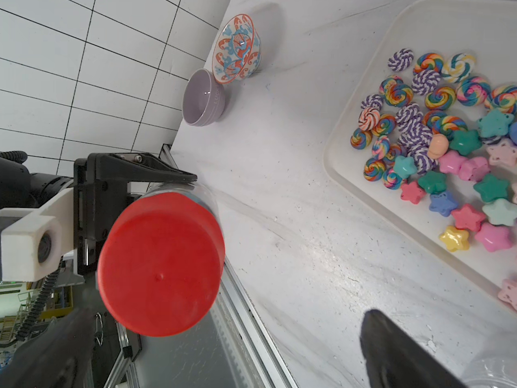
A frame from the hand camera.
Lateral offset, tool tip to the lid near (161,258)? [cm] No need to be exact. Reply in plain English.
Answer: Taken left-right from the claw, the lid near (161,258) is located 3 cm to the left.
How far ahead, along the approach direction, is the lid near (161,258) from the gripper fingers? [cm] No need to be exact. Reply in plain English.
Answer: The approach depth from the fingertips to the lid near (161,258) is about 4 cm.
